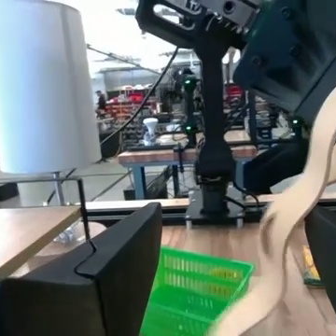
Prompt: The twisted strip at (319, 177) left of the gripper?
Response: No.

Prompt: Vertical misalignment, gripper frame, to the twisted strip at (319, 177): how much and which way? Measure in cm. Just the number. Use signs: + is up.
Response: +1.9

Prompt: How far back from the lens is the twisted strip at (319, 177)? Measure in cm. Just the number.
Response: 9.9

